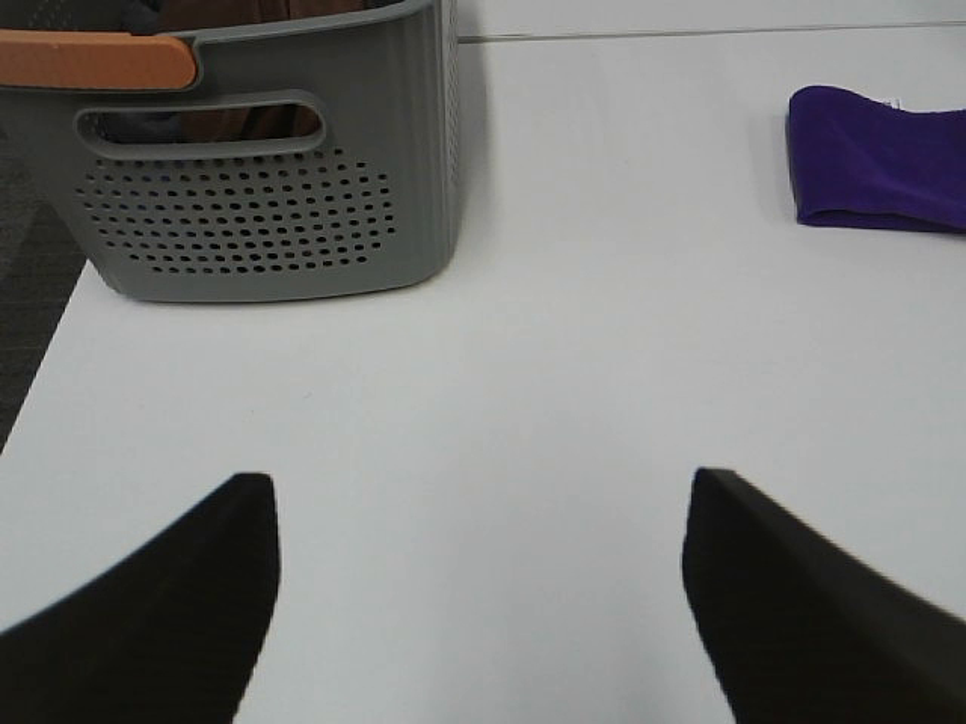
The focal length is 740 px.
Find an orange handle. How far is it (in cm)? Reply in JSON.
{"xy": [92, 62], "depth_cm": 32.4}
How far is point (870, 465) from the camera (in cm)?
39.3
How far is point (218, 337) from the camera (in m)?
0.463
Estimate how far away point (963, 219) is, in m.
0.494
